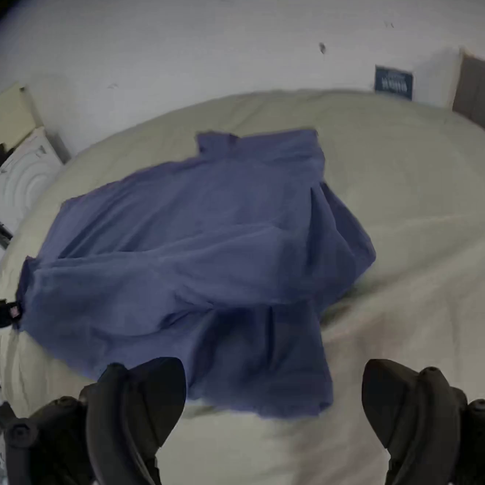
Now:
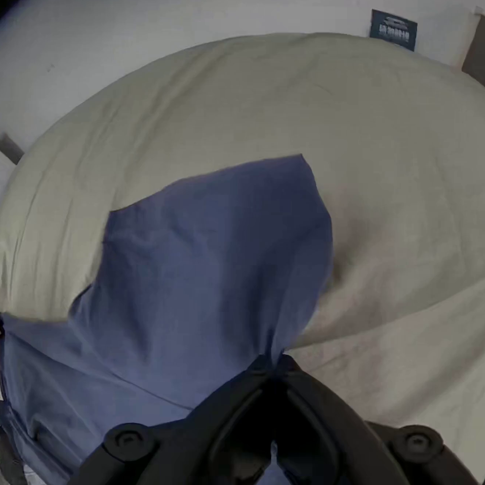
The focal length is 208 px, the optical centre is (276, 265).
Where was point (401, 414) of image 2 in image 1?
[395, 284]
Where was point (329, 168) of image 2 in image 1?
[330, 153]
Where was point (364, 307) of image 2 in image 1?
[352, 211]
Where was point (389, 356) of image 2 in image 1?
[374, 239]
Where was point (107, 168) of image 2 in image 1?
[178, 153]
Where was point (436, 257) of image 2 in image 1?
[403, 193]
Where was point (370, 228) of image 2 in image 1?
[355, 177]
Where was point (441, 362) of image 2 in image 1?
[420, 251]
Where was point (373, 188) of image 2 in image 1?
[357, 161]
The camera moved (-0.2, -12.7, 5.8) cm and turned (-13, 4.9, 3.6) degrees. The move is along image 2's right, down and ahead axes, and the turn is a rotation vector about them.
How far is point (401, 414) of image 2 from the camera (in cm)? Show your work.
Same point in image 1: (395, 284)
Lens distortion: too large to triangulate
Depth: about 10.1 cm
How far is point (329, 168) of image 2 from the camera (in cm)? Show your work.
Same point in image 1: (330, 153)
Lens distortion: too large to triangulate
Depth: about 15.2 cm
